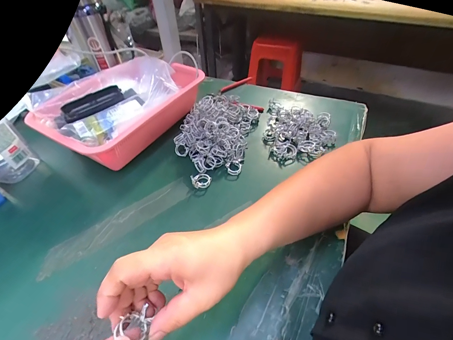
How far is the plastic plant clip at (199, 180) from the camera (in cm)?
40.4
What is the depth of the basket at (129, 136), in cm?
48.6
